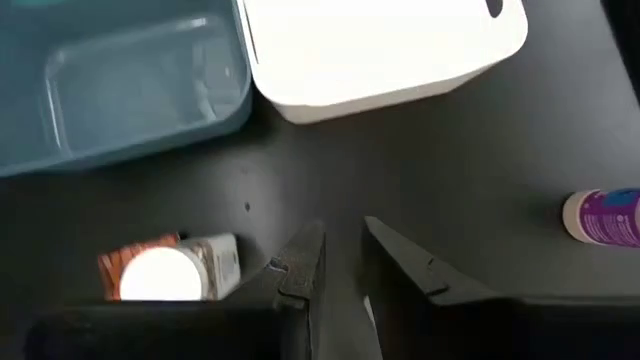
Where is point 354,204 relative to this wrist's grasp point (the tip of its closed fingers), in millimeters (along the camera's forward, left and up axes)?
(183, -21, -5)

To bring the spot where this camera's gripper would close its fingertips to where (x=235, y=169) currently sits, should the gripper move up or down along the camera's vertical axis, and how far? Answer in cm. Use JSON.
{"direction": "up", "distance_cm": 2.6}

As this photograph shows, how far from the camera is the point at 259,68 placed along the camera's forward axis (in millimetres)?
220

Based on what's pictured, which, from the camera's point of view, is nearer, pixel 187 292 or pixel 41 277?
pixel 187 292

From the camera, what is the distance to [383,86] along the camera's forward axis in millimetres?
243

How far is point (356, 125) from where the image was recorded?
0.300 m

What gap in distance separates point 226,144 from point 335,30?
0.485 feet

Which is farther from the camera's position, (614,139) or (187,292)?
(614,139)

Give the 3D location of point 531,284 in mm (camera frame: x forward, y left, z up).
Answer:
(285, -188, -94)

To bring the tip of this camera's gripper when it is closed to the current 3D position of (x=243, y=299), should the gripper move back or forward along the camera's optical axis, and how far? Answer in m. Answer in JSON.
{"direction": "back", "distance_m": 0.054}

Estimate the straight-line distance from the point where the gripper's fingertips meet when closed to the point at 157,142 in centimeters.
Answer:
18.2

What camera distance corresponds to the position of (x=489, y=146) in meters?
0.300

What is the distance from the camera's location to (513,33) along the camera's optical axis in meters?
0.233

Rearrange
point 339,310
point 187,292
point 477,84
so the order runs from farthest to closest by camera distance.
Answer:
point 477,84
point 339,310
point 187,292

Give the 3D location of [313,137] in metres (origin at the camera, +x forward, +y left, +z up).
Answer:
(0.298, 0.005, 0.037)

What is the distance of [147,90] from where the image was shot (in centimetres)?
29.9

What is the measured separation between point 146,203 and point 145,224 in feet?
0.061

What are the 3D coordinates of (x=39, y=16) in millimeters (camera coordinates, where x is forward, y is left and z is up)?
(263, 228, 132)

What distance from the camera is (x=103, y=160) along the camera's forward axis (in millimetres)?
248

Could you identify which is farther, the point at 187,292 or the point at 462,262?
the point at 462,262

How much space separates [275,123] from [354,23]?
121mm

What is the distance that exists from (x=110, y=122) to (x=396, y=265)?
31.2 centimetres

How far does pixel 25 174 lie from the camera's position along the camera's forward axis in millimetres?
220

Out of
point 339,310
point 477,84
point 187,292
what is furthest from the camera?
point 477,84

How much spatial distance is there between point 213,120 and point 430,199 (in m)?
0.196

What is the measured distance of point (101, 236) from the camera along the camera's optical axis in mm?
286

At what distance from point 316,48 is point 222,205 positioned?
0.169 metres
